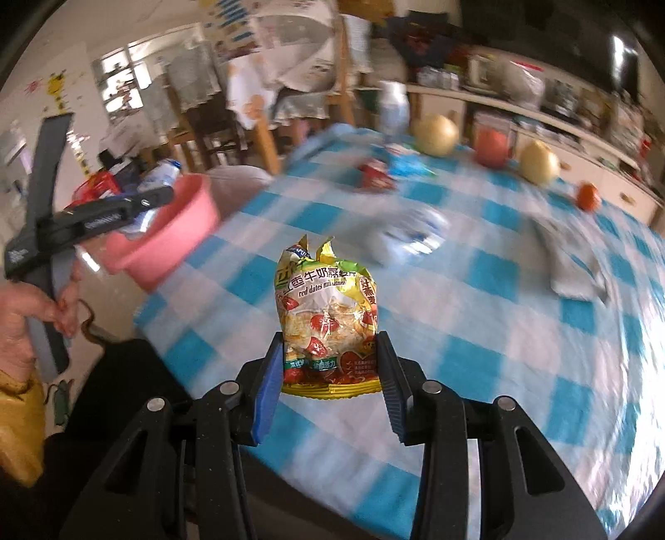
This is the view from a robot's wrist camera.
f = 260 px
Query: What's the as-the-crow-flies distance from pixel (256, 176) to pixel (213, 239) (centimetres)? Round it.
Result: 17
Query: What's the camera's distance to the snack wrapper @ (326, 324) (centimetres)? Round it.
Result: 11
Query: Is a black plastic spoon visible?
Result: No.
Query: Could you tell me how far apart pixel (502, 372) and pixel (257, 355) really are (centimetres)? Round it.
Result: 20
